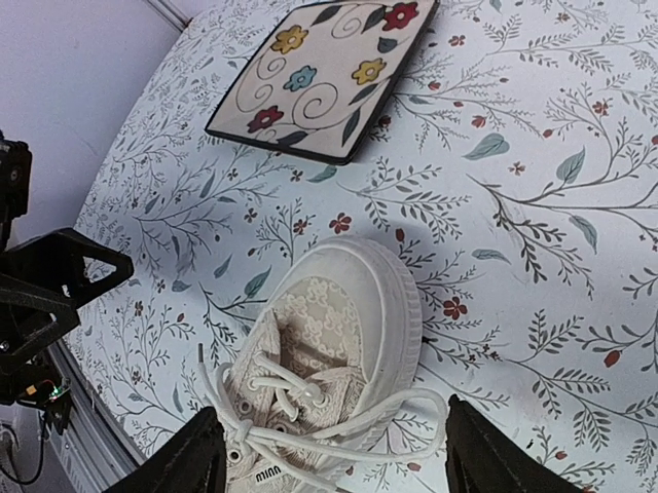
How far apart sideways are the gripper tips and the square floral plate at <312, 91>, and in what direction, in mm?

left: 18 millimeters

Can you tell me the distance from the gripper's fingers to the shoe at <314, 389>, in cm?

about 7.8 centimeters

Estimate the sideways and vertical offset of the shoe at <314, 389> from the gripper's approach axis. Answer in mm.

left: 10 millimeters, down: 51 millimeters

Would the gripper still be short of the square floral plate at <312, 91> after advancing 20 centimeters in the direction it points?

yes

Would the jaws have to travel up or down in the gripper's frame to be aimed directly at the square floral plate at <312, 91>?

up

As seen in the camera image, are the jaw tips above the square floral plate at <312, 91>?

no

